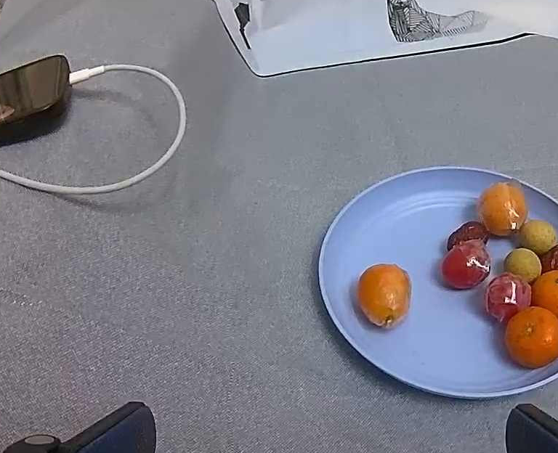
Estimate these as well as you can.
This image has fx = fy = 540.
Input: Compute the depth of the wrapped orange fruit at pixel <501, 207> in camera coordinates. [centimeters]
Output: 35.8 cm
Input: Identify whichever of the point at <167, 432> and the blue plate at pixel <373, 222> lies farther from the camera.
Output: the blue plate at pixel <373, 222>
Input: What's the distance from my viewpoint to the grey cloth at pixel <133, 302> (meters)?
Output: 0.266 m
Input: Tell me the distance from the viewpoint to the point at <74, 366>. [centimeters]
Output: 22.5 cm
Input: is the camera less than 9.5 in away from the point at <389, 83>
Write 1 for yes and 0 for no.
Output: 0
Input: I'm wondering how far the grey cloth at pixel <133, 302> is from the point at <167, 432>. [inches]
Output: 2.7 in
